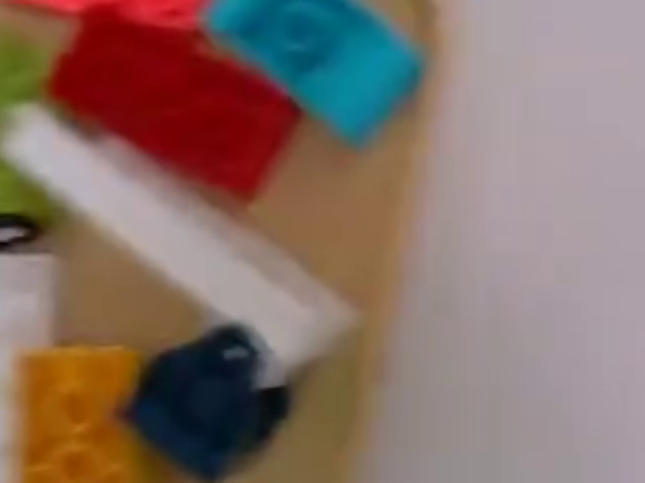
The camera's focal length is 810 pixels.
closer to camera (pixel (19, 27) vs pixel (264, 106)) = Pixel (264, 106).
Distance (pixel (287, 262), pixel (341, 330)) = 0.025 m.
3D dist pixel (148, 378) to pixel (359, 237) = 0.071 m.
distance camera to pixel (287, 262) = 0.241 m.
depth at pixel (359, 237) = 0.244 m.
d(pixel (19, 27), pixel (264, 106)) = 0.094 m.
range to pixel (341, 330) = 0.236 m.
